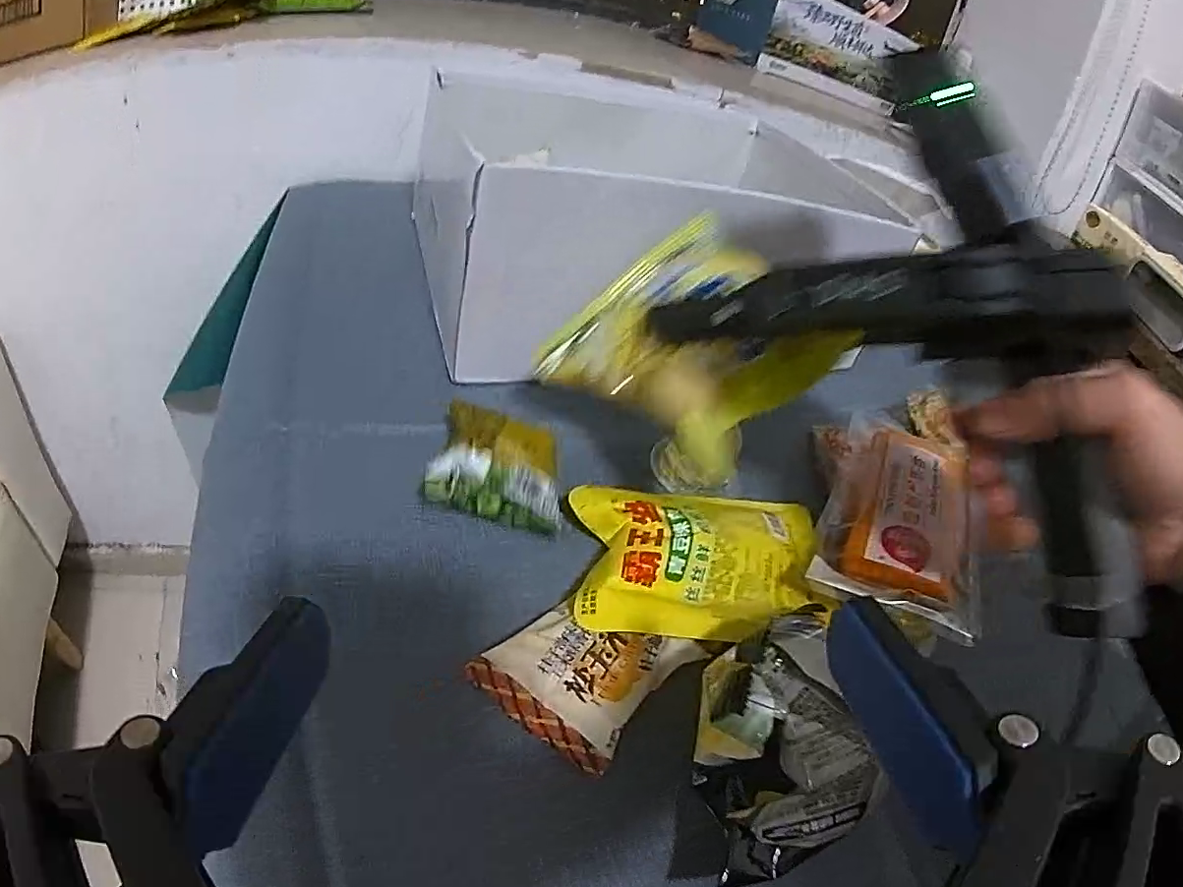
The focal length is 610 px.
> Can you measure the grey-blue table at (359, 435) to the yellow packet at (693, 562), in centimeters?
16 centimetres
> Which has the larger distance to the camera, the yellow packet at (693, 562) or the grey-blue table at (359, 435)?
the grey-blue table
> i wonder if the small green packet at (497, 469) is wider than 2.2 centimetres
yes
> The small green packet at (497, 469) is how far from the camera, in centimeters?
24 centimetres
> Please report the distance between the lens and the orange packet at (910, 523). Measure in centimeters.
24 centimetres
